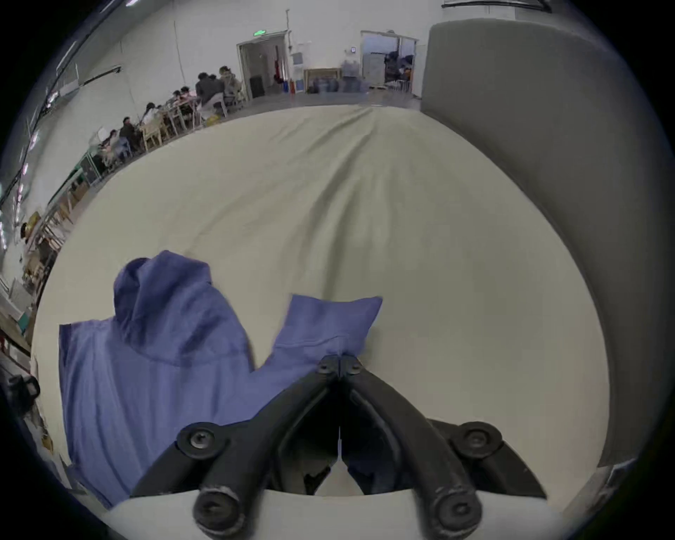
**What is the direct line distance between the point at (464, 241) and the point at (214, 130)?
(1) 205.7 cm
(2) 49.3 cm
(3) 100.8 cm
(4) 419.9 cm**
(3)

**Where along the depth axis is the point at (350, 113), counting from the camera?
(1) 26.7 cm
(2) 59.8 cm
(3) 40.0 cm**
(2)

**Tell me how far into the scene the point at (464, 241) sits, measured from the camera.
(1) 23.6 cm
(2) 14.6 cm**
(1)

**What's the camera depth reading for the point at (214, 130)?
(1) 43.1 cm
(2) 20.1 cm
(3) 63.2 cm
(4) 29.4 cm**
(3)

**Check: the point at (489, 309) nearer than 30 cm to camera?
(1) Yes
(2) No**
(1)

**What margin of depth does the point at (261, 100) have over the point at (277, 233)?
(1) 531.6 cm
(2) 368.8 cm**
(2)

